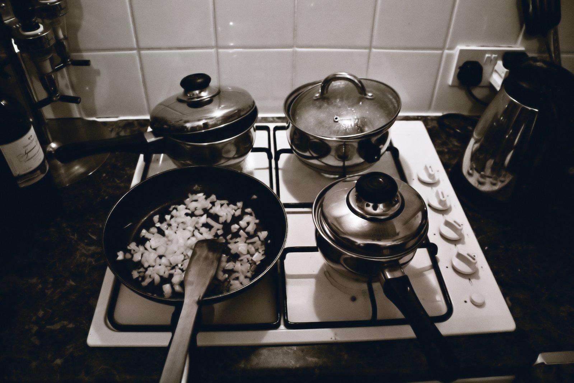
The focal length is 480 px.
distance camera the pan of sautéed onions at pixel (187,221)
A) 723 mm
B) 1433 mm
A)
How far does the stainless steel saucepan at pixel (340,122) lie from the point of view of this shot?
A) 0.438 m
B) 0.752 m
B)
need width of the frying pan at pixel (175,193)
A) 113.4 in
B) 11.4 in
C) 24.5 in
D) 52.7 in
B)
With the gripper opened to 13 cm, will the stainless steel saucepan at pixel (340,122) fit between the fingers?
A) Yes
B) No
B)
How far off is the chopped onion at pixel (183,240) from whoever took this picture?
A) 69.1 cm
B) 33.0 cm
A)
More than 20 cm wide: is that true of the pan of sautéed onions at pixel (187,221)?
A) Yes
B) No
A)
